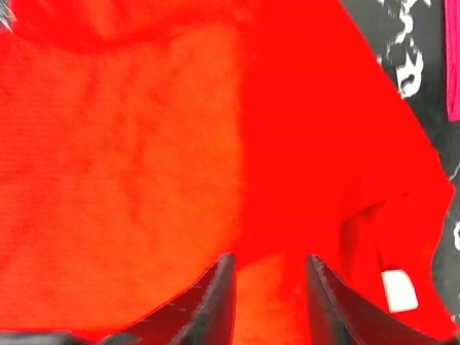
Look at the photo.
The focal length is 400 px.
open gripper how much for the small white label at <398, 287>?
About 0.018 m
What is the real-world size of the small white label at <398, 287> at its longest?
About 0.027 m
